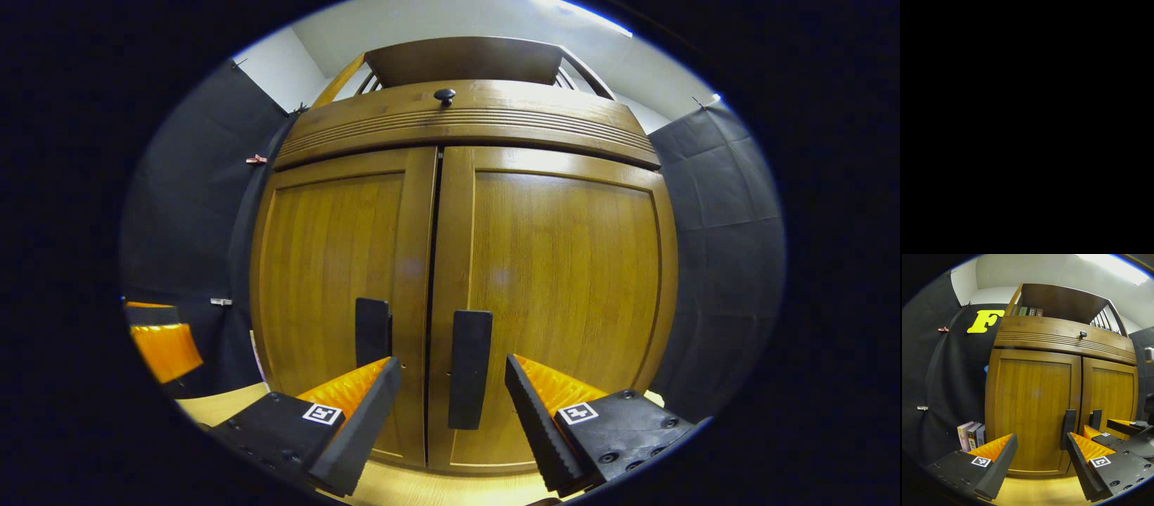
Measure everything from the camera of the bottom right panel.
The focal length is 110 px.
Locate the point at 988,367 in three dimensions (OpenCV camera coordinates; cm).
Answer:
(-11.5, -4.3, 31.3)

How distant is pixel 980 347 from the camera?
0.775 metres

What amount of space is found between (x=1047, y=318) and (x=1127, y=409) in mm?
483

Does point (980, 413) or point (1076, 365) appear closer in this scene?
point (1076, 365)

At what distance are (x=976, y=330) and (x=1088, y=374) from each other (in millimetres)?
901

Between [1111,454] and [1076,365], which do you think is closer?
[1111,454]

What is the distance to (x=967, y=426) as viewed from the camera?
0.441 m

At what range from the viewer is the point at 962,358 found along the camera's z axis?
0.746 m

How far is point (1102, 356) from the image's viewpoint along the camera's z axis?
1.040 ft

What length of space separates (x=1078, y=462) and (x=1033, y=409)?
237 mm

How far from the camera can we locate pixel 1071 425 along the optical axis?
10.08 inches

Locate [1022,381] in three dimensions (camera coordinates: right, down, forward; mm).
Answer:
(-15, 5, 313)

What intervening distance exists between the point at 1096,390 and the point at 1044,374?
0.173m

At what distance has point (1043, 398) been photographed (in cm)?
30.5

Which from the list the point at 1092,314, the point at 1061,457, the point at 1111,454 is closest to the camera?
the point at 1111,454

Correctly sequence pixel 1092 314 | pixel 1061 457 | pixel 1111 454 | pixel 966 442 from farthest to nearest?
pixel 1092 314 > pixel 966 442 > pixel 1061 457 > pixel 1111 454

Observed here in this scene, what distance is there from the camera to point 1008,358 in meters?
0.318

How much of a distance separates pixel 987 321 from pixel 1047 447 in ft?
3.425

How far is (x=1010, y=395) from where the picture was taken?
1.009 ft

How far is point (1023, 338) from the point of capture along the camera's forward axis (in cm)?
33.3

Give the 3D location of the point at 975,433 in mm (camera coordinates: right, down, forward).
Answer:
(-247, 269, 415)

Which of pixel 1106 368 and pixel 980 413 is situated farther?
pixel 980 413

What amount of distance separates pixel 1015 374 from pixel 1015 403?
3.72 inches
